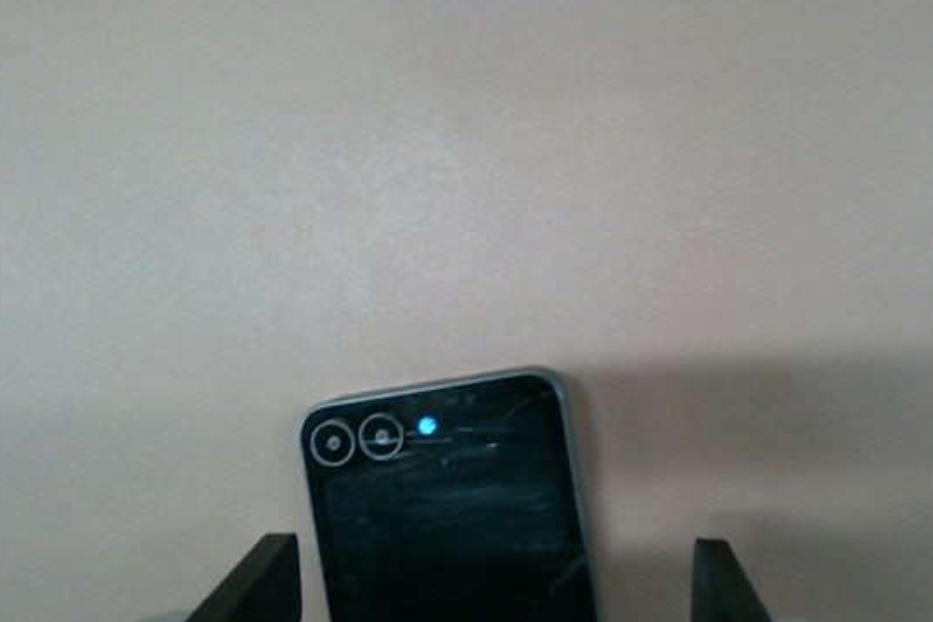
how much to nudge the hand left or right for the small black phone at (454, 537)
left: 1.4 centimeters

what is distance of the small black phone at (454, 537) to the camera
17.8 centimeters

